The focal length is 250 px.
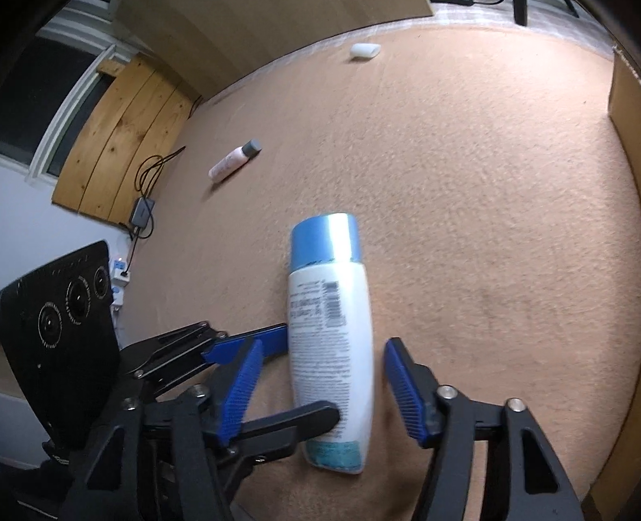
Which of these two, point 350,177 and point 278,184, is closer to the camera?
point 350,177

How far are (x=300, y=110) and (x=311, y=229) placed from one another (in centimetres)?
16.9

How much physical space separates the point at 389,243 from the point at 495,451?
11.6 cm

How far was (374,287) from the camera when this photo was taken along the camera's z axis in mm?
135

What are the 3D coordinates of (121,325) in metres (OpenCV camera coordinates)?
(-0.454, 0.140, 0.423)

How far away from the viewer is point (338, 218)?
0.418 ft

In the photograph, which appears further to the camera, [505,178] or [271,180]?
[271,180]

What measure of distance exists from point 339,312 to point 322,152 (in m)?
0.13

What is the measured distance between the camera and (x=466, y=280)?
0.11 meters

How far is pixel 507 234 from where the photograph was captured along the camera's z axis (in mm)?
100

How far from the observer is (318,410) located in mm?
85

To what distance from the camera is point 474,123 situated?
0.399 ft

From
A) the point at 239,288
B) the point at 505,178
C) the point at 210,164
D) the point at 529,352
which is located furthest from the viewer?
the point at 210,164

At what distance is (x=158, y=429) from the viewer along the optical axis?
0.182 feet

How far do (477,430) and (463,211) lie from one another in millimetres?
105

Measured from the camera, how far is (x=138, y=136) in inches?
17.71

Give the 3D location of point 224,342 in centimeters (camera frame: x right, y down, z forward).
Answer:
(-6.2, 5.2, 14.6)
